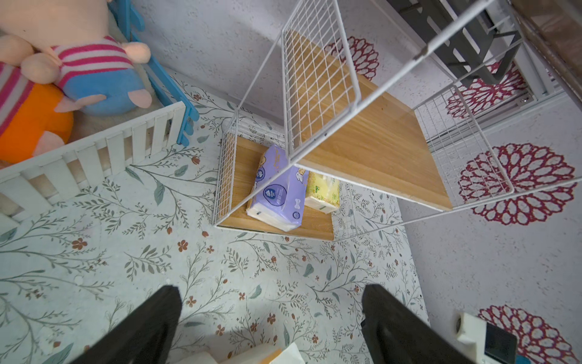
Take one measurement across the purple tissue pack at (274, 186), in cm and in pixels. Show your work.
Actual size ≈ 10.6 cm
Edges: (255, 181), (305, 195)
Size in the image = √((305 - 255)² + (195 - 181)²) = 52 px
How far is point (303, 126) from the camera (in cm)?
18.5
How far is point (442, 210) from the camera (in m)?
0.31
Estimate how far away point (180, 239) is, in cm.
32.9
